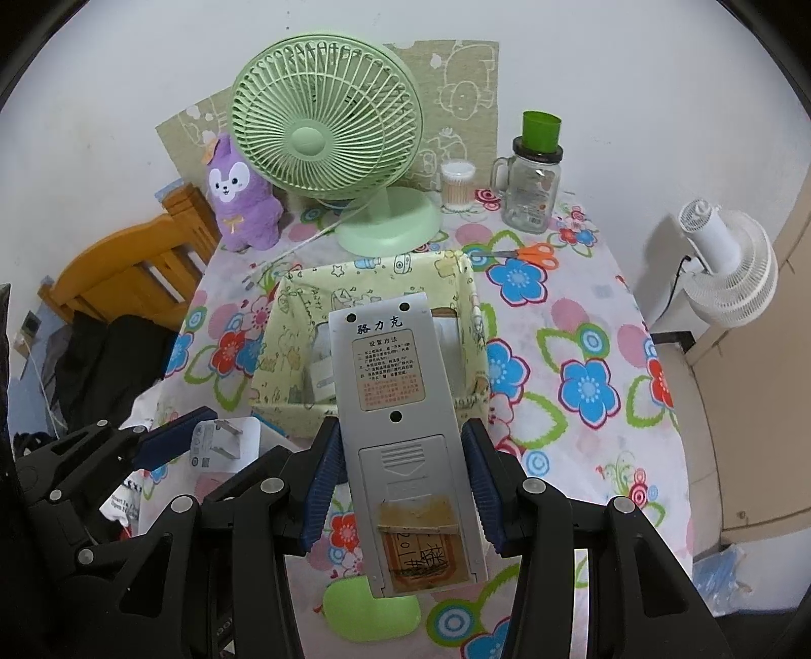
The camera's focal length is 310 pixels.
[INFO] the grey remote control z distance from camera (cm): 11.5
[INFO] width of the grey remote control (cm): 4.3
[INFO] the box z-depth (cm): 30.3
